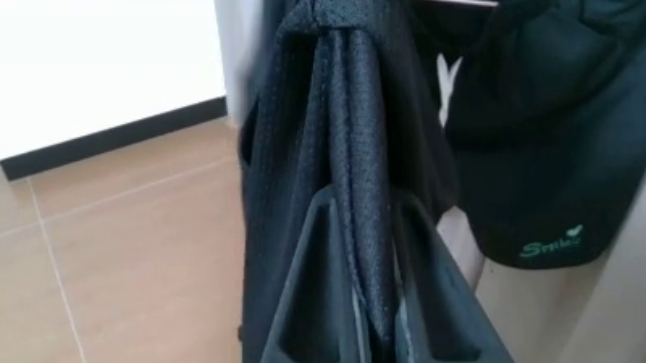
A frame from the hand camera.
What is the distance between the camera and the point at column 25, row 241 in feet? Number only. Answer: 5.2
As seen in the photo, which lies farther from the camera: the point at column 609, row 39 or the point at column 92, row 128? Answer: point at column 92, row 128
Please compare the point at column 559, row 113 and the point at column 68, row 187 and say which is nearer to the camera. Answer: point at column 559, row 113
